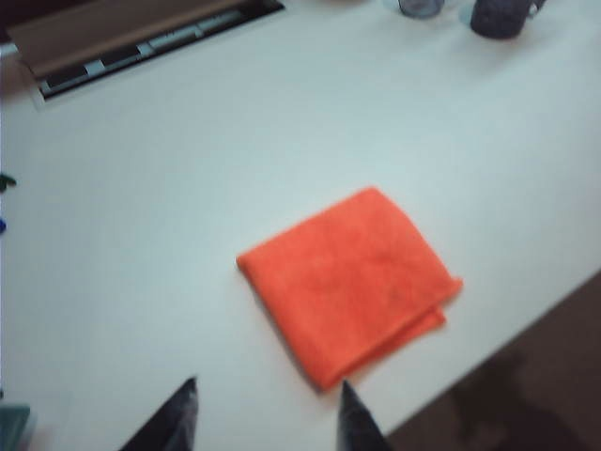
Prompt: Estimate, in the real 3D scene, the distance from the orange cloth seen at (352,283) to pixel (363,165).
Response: 0.159 metres

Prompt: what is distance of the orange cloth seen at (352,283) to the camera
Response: 0.374 metres

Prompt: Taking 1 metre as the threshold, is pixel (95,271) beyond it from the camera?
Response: No

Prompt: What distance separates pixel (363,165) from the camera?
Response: 0.477 metres

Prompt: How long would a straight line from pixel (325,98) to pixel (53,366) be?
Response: 0.412 metres

